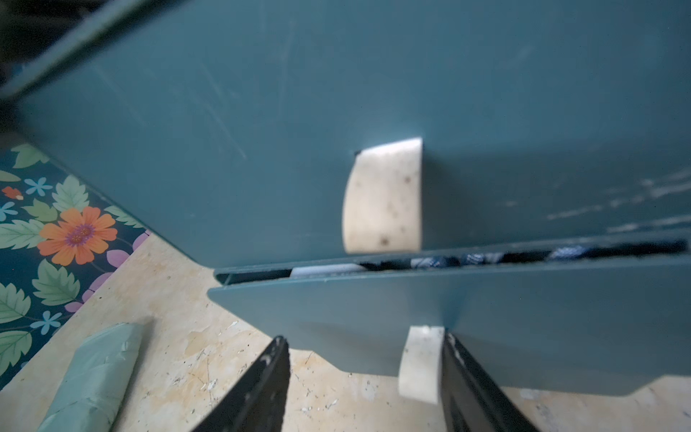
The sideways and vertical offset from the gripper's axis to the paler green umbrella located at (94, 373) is 27.3 centimetres left and 16.6 centimetres down.
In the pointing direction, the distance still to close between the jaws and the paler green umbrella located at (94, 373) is 9.1 centimetres.
